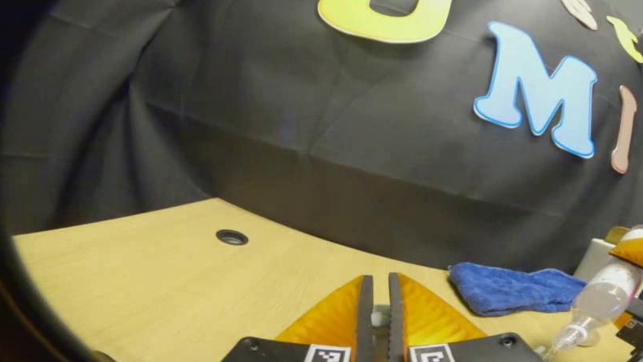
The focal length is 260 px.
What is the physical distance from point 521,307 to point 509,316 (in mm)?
29

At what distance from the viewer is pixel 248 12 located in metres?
0.500

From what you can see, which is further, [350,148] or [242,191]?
[242,191]

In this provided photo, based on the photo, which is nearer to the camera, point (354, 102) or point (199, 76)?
point (354, 102)

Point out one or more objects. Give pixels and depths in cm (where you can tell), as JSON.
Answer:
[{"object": "bottle", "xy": [596, 305]}, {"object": "cloth", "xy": [513, 287], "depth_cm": 34.0}, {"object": "table", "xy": [147, 286]}]

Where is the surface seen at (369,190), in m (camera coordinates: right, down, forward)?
(0.096, 0.022, 0.506)

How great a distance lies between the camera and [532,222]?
0.429 meters

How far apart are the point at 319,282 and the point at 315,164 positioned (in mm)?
266

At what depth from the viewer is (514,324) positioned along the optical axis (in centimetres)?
26.1

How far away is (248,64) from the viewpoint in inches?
20.15

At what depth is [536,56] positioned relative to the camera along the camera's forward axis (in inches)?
15.09

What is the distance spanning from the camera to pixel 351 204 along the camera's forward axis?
51.8cm

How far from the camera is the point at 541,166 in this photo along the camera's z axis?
0.411 m

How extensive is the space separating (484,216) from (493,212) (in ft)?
0.080

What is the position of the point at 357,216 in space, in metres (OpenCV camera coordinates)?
(0.073, 0.085, 0.520)

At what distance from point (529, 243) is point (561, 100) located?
416mm

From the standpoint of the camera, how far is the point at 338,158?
509 millimetres
